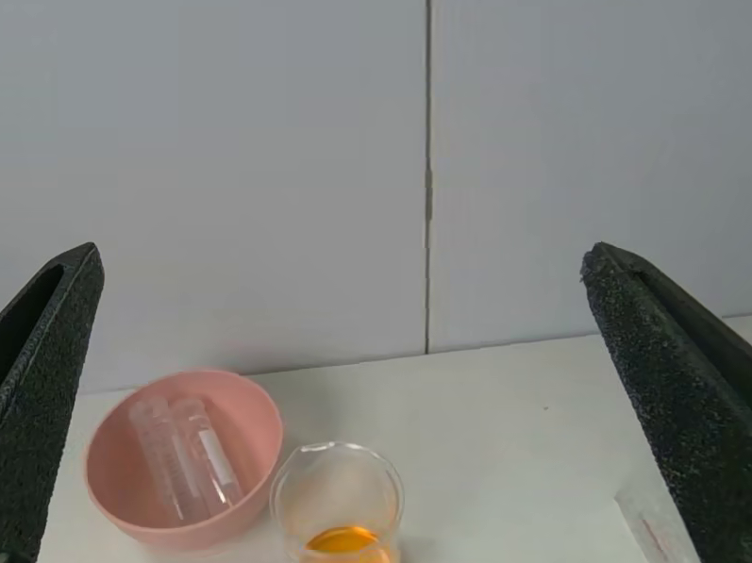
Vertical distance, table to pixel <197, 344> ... 5.1 cm
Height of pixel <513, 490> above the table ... 0.0 cm
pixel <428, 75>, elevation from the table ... 27.3 cm
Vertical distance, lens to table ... 43.8 cm
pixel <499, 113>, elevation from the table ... 23.6 cm
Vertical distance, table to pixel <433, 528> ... 0.0 cm
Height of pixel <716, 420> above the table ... 36.8 cm
